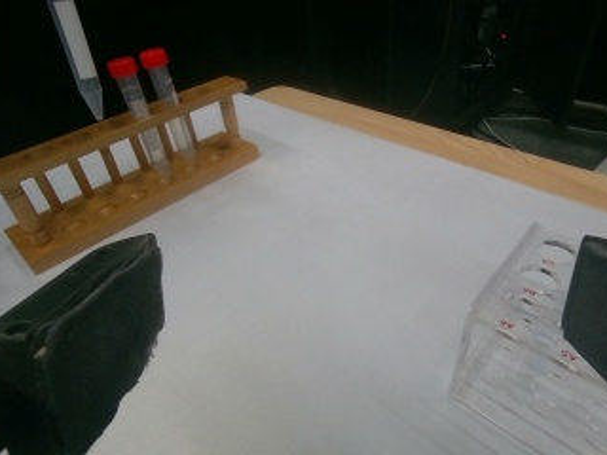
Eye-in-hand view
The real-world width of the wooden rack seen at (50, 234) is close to 0.088 meters.
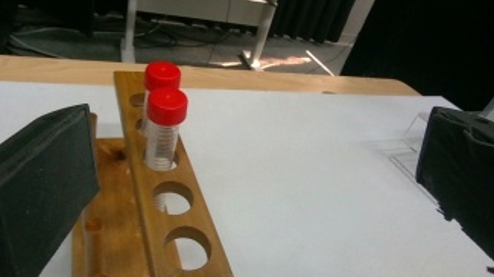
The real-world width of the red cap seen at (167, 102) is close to 0.019 meters.
